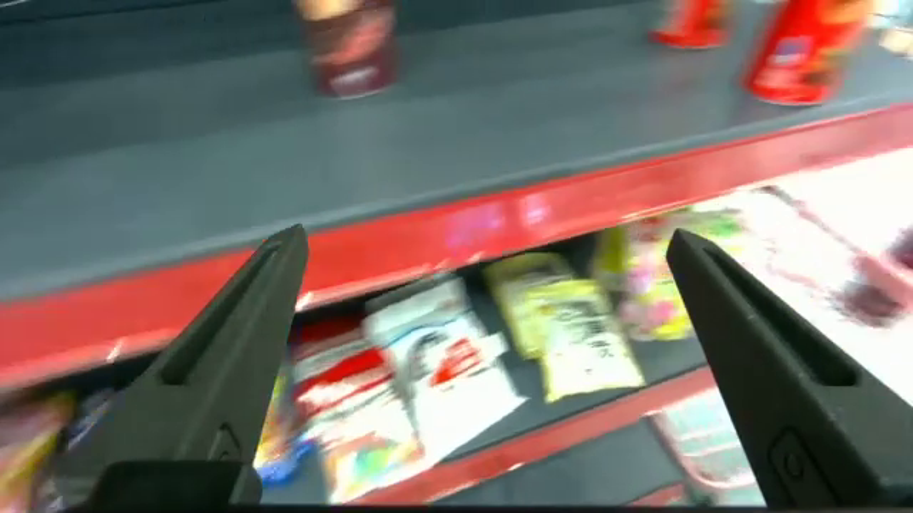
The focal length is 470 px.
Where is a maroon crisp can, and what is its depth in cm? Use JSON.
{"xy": [347, 23], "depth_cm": 35.1}
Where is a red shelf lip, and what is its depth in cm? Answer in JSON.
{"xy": [72, 329], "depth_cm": 24.7}
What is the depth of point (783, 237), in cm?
65.2
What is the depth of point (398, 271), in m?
0.29
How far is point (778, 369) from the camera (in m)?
0.09
